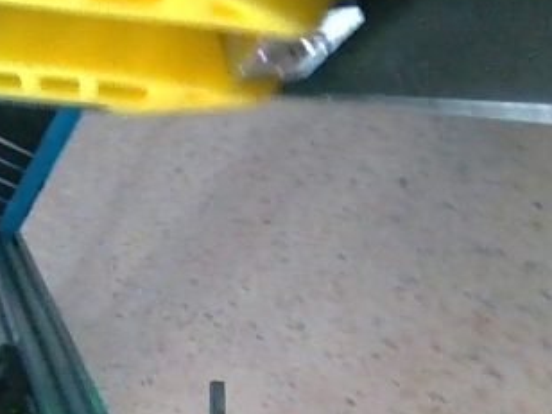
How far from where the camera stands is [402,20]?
114 millimetres

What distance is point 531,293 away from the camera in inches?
9.24

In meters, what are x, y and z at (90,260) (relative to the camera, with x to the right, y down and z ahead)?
(-0.131, 0.038, 0.487)

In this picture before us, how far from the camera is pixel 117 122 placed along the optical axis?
550 millimetres

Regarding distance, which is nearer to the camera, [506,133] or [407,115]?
[506,133]

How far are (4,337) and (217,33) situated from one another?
476mm

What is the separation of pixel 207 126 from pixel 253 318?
0.154m

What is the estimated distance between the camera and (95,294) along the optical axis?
1.507ft

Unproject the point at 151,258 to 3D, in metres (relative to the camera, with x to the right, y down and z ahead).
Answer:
(-0.076, 0.032, 0.423)

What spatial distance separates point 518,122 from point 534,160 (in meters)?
0.019

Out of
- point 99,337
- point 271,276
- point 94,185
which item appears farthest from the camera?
point 94,185

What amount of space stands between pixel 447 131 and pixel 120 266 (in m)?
0.240

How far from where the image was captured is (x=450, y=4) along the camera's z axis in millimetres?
107

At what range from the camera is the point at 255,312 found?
0.332m

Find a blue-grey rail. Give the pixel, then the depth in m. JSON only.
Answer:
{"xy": [43, 379], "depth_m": 0.453}

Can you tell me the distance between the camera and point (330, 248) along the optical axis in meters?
0.312

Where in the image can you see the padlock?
(307, 42)

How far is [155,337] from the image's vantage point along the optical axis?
1.266 ft

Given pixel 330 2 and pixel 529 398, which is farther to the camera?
pixel 529 398
